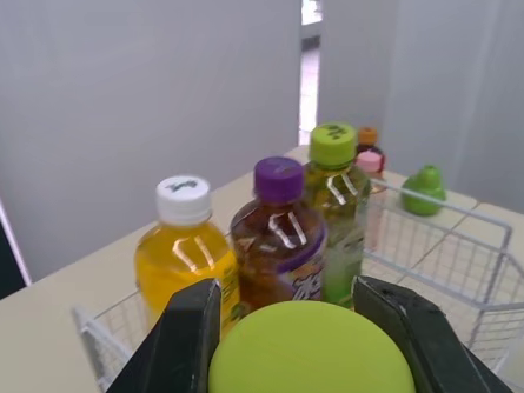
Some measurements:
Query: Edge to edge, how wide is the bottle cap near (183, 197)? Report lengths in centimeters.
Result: 2.8 centimeters
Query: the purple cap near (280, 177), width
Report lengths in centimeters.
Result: 2.8 centimeters
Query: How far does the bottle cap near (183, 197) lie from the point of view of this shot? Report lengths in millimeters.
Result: 245 millimeters
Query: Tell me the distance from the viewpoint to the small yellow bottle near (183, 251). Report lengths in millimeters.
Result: 256 millimeters
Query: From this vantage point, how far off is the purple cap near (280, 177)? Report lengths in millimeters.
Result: 268 millimeters
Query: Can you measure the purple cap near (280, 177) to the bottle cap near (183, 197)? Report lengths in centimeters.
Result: 5.9 centimeters
